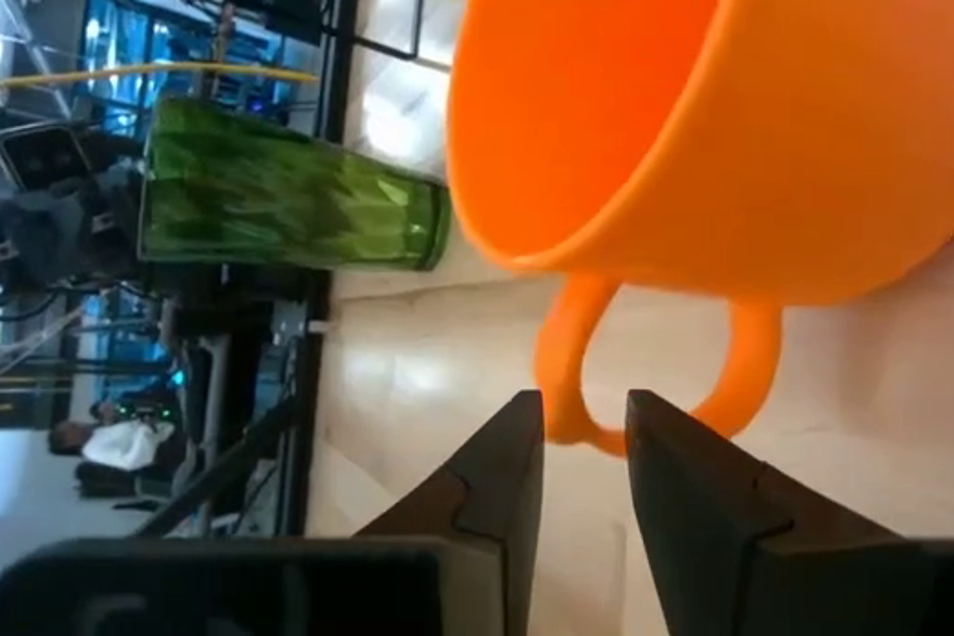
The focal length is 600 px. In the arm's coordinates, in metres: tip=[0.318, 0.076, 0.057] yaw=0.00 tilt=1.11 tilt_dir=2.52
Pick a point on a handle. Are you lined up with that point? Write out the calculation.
Handle: pixel (726, 410)
Spot straight below the gripper: (760, 414)
Offset right in the picture ≈ -0.004 m
Offset up in the picture ≈ 0.001 m
Picture right, in the arm's axes = (cos(yaw), sin(yaw)) = (cos(0.00), sin(0.00)) = (1.000, 0.000)
Picture up, in the arm's axes = (-sin(yaw), cos(yaw)) = (0.000, 1.000)
Move = offset right × picture right + offset up × picture up = -0.004 × (1.000, 0.000) + 0.001 × (0.000, 1.000) = (-0.004, 0.001) m
Goal = tip + move = (0.318, 0.076) + (-0.004, 0.001) = (0.314, 0.077) m
Distance to move = √((-0.004)² + 0.001²) = 0.004 m
Lined up (within 0.02 m)? 0.004 < 0.02, so yes
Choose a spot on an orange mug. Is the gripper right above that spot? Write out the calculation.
Orange mug: pixel (730, 139)
Spot straight below the gripper: (760, 414)
Offset right in the picture ≈ 0.043 m (measured in the arm's xy plane; from this camera angle, the point appears left of the landing spot)
Offset up in the picture ≈ 0.033 m
Picture right, in the arm's axes = (cos(yaw), sin(yaw)) = (cos(0.00), sin(0.00)) = (1.000, 0.000)
Picture up, in the arm's axes = (-sin(yaw), cos(yaw)) = (0.000, 1.000)
Move = offset right × picture right + offset up × picture up = 0.043 × (1.000, 0.000) + 0.033 × (0.000, 1.000) = (0.043, 0.033) m
Goal = tip + move = (0.318, 0.076) + (0.043, 0.033) = (0.361, 0.109) m
Distance to move = √(0.043² + 0.033²) = 0.054 m
Lined up (within 0.02 m)? 0.054 ≥ 0.02, so no
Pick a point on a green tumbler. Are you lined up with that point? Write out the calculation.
Green tumbler: pixel (262, 196)
Spot straight below the gripper: (760, 414)
Offset right in the picture ≈ -0.231 m
Offset up in the picture ≈ 0.114 m
Picture right, in the arm's axes = (cos(yaw), sin(yaw)) = (cos(0.00), sin(0.00)) = (1.000, 0.000)
Picture up, in the arm's axes = (-sin(yaw), cos(yaw)) = (0.000, 1.000)
Move = offset right × picture right + offset up × picture up = -0.231 × (1.000, 0.000) + 0.114 × (0.000, 1.000) = (-0.231, 0.114) m
Goal = tip + move = (0.318, 0.076) + (-0.231, 0.114) = (0.087, 0.190) m
Distance to move = √((-0.231)² + 0.114²) = 0.258 m
Lined up (within 0.02 m)? 0.258 ≥ 0.02, so no
